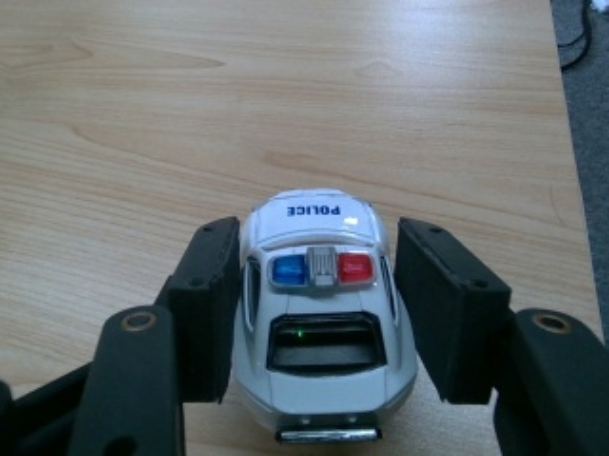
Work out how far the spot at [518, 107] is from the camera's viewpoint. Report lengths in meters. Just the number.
0.175
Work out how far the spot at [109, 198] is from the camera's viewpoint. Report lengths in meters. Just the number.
0.160
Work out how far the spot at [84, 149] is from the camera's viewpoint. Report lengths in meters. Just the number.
0.174
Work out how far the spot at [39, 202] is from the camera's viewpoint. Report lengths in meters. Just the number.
0.161
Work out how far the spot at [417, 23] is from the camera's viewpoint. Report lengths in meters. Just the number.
0.206
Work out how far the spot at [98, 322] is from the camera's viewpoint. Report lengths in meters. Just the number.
0.135
